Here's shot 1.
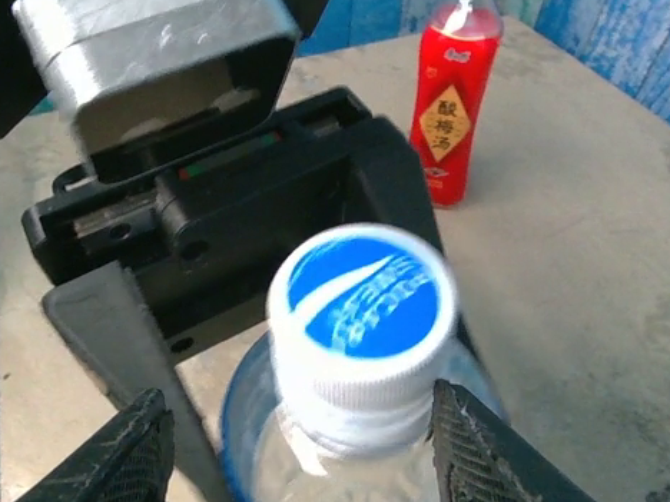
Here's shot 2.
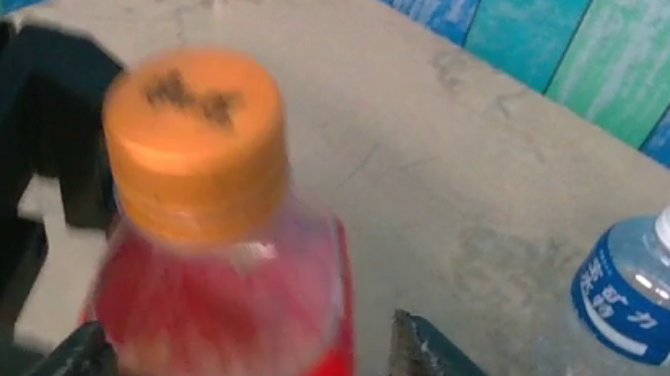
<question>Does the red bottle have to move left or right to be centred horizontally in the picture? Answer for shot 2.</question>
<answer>Right</answer>
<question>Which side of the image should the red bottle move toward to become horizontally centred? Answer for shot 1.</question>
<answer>Left</answer>
